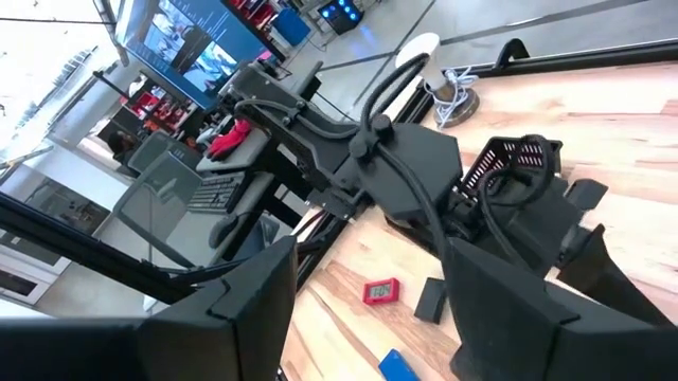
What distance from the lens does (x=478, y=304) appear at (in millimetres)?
84

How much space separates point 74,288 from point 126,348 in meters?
5.882

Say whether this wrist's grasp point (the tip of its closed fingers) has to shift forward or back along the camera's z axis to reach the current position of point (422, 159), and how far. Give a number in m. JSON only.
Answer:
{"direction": "forward", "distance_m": 0.111}

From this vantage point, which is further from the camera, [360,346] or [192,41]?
[192,41]

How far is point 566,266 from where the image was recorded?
0.833ft

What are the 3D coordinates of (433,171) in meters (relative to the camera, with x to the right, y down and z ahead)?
(0.059, -0.012, 0.215)

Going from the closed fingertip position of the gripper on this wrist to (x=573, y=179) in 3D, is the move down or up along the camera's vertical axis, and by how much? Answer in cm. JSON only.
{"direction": "up", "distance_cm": 3.6}

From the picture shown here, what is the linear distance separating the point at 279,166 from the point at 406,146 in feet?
2.926

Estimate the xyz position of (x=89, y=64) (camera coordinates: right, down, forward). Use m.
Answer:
(-3.124, -1.600, 4.262)

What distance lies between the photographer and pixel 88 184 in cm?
457.6

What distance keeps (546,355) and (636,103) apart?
58.2 centimetres

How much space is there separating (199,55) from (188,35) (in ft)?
0.245

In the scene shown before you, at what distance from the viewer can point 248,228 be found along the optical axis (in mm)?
1070

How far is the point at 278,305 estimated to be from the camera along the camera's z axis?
8.3cm

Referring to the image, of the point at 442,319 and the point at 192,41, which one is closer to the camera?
the point at 442,319

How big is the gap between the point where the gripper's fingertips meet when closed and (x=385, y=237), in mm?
565

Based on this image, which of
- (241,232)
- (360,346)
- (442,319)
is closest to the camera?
(442,319)

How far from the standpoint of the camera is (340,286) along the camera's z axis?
672mm

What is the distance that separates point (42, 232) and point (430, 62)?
70.7 centimetres

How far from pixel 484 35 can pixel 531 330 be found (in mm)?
3121

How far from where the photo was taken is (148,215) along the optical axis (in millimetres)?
1795

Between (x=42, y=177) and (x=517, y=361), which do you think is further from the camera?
(x=42, y=177)

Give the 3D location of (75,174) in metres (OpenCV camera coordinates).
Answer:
(-3.471, -0.236, 4.490)

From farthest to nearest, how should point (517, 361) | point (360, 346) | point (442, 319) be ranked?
point (360, 346), point (442, 319), point (517, 361)

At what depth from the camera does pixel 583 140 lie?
1.634 feet

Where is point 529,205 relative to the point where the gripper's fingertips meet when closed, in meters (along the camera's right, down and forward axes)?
(0.110, -0.010, 0.109)

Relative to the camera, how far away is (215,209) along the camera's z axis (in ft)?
3.920
